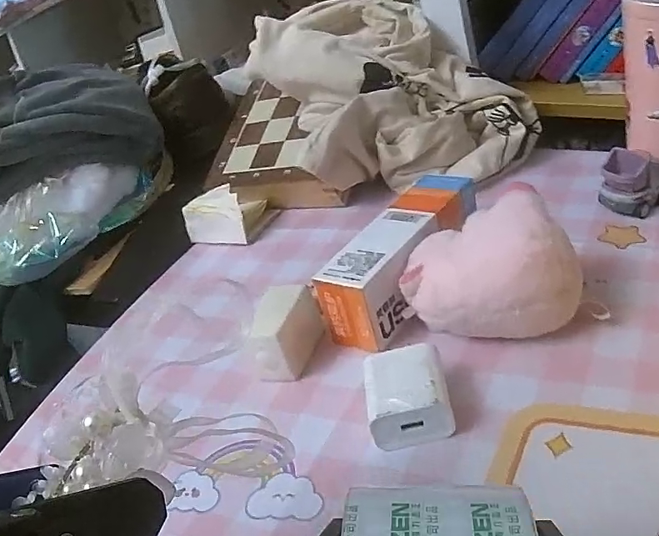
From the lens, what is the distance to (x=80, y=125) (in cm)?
56.6

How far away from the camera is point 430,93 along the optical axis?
563 millimetres

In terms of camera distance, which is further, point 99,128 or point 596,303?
point 99,128

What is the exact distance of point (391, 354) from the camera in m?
0.34

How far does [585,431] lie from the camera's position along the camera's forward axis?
29.0 cm

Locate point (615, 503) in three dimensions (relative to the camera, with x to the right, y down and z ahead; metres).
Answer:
(0.131, 0.106, 0.250)

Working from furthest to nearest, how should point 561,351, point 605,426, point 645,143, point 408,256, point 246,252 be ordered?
point 246,252 → point 645,143 → point 408,256 → point 561,351 → point 605,426

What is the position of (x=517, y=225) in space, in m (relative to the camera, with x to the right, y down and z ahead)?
(0.102, -0.025, 0.333)

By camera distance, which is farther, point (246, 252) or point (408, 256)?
point (246, 252)

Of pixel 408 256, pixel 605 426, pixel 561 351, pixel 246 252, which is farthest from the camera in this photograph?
pixel 246 252

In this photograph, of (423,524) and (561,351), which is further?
(561,351)

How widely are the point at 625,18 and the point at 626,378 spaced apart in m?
0.30

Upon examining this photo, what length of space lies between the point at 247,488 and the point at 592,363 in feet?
0.68

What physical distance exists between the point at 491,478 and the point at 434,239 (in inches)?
6.05

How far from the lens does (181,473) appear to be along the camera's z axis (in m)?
0.35

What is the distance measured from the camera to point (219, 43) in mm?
885

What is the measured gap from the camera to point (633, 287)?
0.37m

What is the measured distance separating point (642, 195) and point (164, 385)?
0.38 meters

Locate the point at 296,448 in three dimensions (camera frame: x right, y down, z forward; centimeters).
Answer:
(-2.0, 10.0, 34.2)

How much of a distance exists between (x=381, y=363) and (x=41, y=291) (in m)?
0.40

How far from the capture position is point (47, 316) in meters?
0.57

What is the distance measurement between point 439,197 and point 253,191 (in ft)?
0.73

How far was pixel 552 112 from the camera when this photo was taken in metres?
0.58
